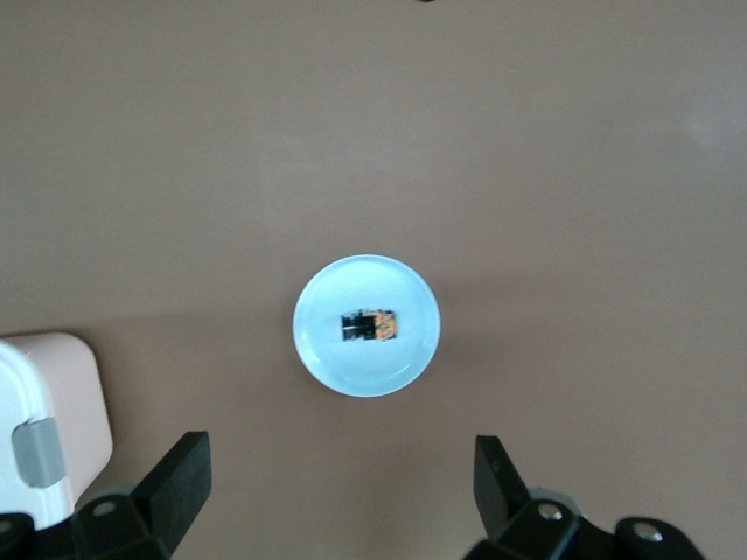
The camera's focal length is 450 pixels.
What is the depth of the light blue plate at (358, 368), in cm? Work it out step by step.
Physical size ≈ 18.5 cm
Opposite edges: (293, 325), (439, 325)
Apparent size = 439 − 293 = 146 px
Distance from the camera = focal length × physical size ÷ apparent size = 450 × 18.5 ÷ 146 = 57.0 cm
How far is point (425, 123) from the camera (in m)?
0.56
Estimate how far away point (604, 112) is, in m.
0.57
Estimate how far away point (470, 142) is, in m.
0.57
